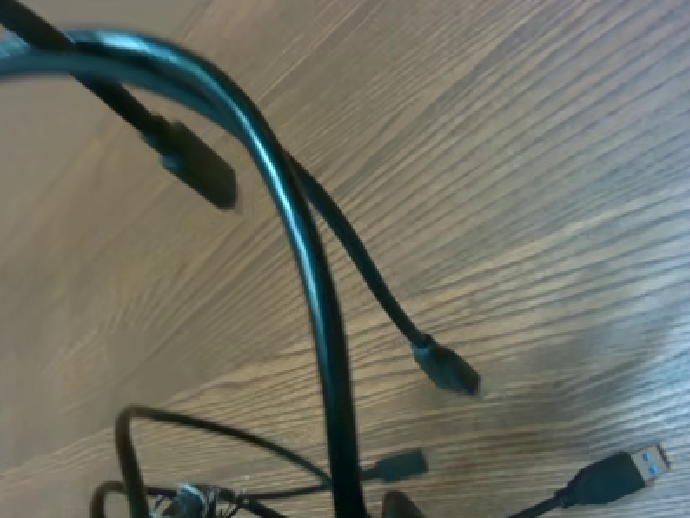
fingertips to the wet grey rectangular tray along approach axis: not found
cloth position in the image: can't see any cloth
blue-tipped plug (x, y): (633, 468)
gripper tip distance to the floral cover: can't see any floral cover
